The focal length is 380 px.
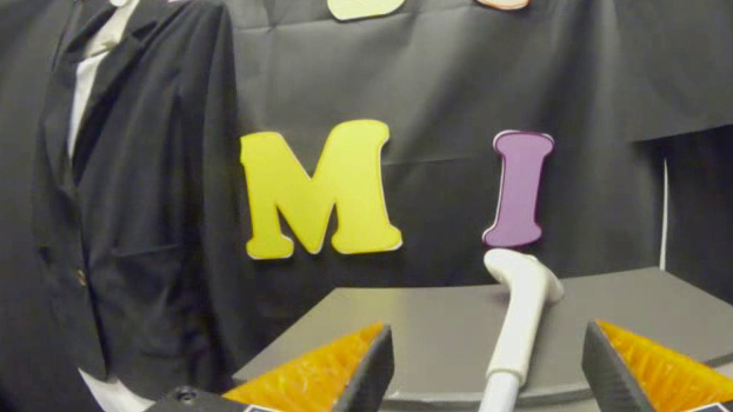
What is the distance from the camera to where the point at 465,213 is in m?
0.814

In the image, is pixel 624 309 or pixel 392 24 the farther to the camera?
pixel 392 24

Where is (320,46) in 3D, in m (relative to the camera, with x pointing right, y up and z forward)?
(-0.130, 0.405, 0.798)

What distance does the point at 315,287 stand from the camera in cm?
85.9

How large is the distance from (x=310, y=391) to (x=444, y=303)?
0.423 m

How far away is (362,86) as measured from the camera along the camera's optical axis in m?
0.812

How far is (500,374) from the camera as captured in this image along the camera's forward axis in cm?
24.4

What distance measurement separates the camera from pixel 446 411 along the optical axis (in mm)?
265

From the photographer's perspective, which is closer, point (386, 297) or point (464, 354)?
point (464, 354)

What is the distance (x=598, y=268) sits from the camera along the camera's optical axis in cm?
75.5

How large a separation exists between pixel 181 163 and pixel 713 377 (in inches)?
19.29

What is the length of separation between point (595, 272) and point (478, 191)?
36.3cm

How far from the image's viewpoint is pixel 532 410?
0.245 m

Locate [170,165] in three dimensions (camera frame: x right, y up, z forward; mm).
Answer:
(-243, 47, 407)

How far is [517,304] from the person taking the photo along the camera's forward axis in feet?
1.073

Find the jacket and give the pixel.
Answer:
(137,199)

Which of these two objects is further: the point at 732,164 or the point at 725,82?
the point at 732,164

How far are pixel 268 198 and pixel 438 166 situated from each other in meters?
0.383
